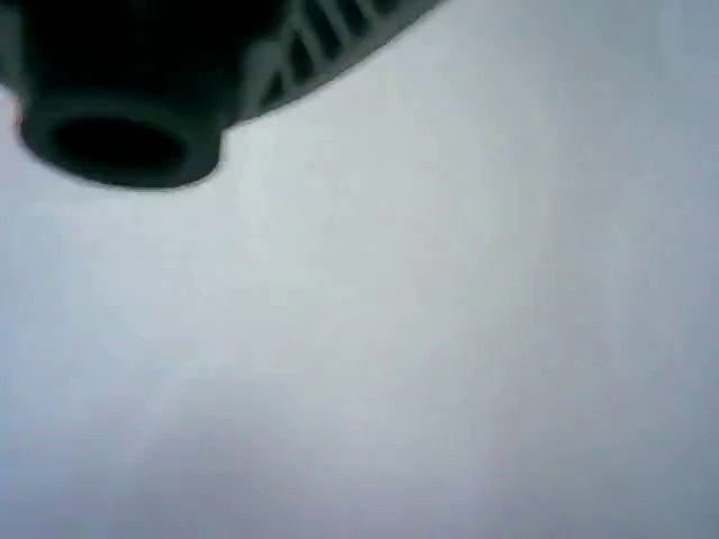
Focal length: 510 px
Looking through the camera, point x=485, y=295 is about 20.7 centimeters away.
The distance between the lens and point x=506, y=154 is 18.8 centimeters.
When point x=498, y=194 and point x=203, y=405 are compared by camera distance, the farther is point x=203, y=405.
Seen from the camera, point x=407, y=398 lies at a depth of 22.4 centimeters.
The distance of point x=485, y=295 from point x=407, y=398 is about 5.8 centimeters.
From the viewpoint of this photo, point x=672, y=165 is 18.8 centimeters away.
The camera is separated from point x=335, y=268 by 20.5 centimeters.
